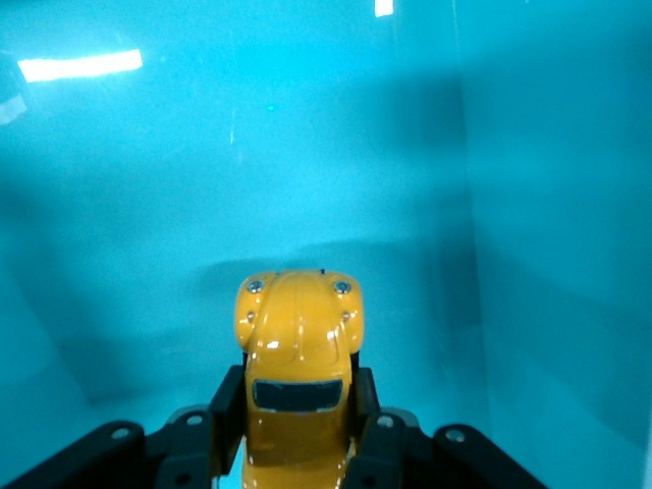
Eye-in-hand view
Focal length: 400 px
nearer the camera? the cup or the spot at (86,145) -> Not in the image.
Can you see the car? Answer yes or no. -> Yes.
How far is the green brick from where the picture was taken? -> Not in frame.
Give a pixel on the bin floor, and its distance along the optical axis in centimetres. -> (203,203), 17.7 centimeters
